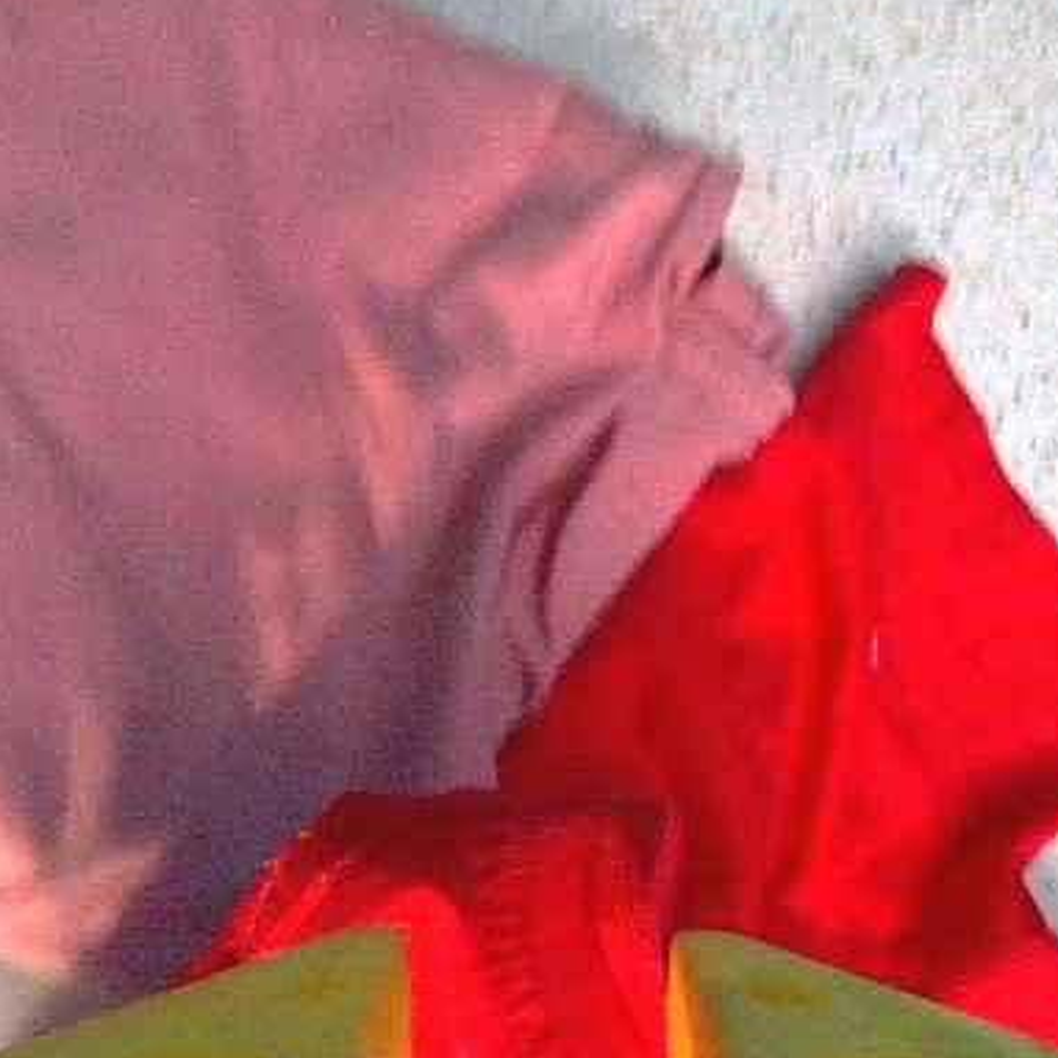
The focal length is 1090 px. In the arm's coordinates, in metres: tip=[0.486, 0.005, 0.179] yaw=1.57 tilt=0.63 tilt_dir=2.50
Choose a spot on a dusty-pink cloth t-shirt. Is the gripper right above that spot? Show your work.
Dusty-pink cloth t-shirt: at (179, 370)
Going straight down, the gripper lands at: (278, 778)
Error right in the image ≈ -0.019 m
Error up in the image ≈ 0.080 m
Image right, in the arm's axes = (cos(yaw), sin(yaw)) = (cos(1.57), sin(1.57)) = (0.001, 1.000)
Image up, in the arm's axes = (-sin(yaw), cos(yaw)) = (-1.000, 0.001)
Move = error right · image right + error up · image up = -0.019 · (0.001, 1.000) + 0.080 · (-1.000, 0.001) = (-0.080, -0.019) m
Goal = tip + move = (0.486, 0.005) + (-0.080, -0.019) = (0.406, -0.014) m
Distance to move = √((-0.080)² + (-0.019)²) = 0.082 m
Lined up (within 0.02 m)? 0.082 ≥ 0.02, so no
